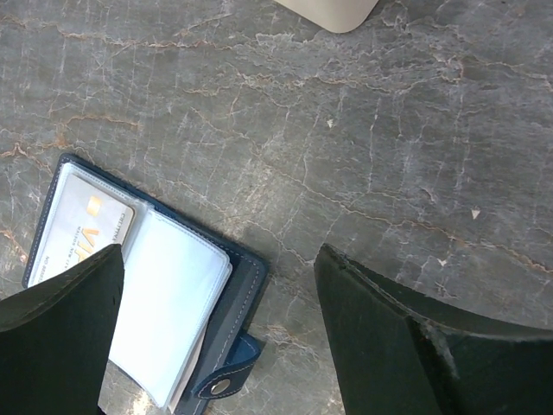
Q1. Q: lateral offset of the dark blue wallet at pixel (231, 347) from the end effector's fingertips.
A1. right: 0.6cm

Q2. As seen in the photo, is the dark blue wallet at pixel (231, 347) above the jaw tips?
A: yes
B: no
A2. B

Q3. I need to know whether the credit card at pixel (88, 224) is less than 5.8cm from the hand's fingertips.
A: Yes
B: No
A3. B

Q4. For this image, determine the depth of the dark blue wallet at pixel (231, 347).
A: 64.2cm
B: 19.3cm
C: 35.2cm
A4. B

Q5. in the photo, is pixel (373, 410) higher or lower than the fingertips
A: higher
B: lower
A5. B

